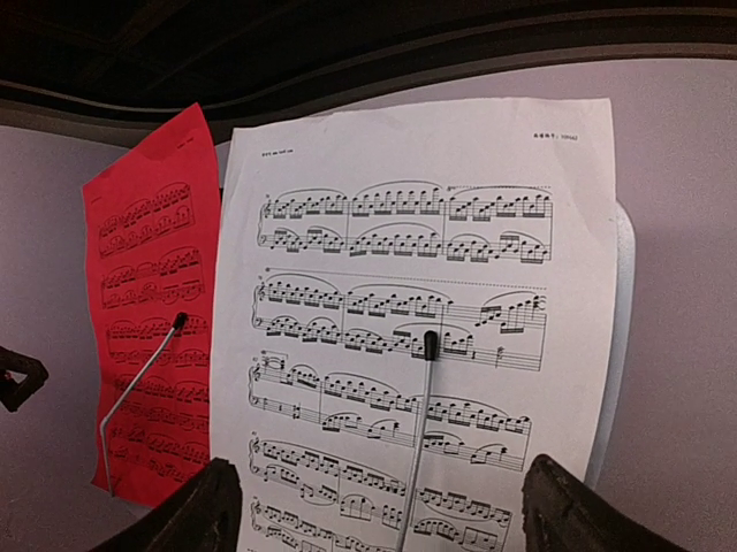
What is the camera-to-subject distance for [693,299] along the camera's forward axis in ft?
1.310

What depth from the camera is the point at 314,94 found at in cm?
238.7

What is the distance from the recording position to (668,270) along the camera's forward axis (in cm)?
41.5

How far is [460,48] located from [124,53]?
7.480 ft

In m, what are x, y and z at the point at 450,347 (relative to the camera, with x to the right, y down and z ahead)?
(0.034, 0.033, 0.167)

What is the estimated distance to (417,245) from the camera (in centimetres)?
17.5

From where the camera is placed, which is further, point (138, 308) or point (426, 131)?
point (138, 308)

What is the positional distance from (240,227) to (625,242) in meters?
0.199

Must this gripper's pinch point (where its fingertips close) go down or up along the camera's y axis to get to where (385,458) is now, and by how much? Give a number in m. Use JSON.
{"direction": "down", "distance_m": 0.036}

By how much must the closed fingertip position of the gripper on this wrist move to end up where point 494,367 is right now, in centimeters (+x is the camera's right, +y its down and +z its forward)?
(4.9, -1.5, 6.5)

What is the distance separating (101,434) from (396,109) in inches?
12.81

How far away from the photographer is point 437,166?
6.74 inches

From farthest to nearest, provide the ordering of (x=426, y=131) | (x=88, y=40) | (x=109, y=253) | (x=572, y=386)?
(x=88, y=40)
(x=109, y=253)
(x=426, y=131)
(x=572, y=386)

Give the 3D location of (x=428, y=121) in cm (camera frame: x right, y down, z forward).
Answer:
(2.6, -7.2, 17.3)

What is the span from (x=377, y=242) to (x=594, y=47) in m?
2.443

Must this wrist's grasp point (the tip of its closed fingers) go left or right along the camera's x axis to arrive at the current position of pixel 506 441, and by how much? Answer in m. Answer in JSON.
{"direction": "right", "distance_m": 0.055}

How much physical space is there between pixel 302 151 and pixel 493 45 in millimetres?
2343

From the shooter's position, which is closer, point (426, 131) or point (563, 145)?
point (563, 145)

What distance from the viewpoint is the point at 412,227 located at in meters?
0.176

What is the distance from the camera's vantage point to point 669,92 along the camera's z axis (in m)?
0.400

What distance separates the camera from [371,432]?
0.182 meters

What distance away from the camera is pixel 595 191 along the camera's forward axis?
14.1 cm

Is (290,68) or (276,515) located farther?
(290,68)

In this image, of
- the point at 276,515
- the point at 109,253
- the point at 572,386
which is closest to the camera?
the point at 572,386

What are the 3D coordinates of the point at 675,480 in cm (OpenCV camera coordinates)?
(43.7, 30.0, 39.3)

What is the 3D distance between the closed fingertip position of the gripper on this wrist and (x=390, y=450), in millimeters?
91

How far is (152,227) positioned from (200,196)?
6.3 cm
